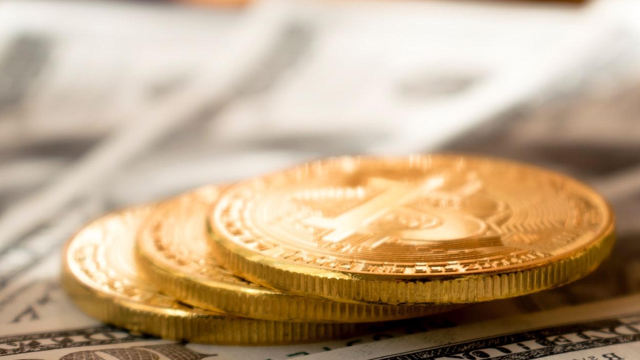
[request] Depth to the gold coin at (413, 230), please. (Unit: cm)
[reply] 13.3
